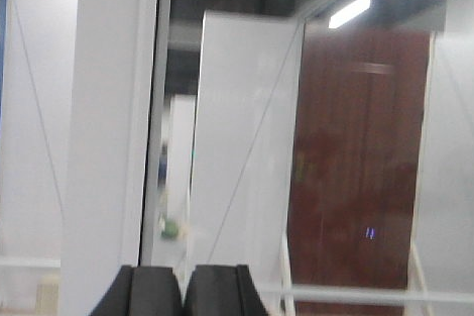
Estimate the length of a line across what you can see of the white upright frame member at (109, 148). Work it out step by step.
Physical span ≈ 6.8 cm
Edge pixels: (68, 146), (146, 151)
Apparent span = √((146 - 68)² + (151 - 146)²) = 78 px
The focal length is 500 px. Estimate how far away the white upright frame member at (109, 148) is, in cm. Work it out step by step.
Depth = focal length × physical span / apparent span = 500 × 6.8 / 78 = 43.6 cm
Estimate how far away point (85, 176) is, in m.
0.44
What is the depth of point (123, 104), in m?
0.44
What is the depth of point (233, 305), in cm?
9.4
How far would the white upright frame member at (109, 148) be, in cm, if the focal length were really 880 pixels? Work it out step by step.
Depth = focal length × physical span / apparent span = 880 × 6.8 / 78 = 76.7 cm
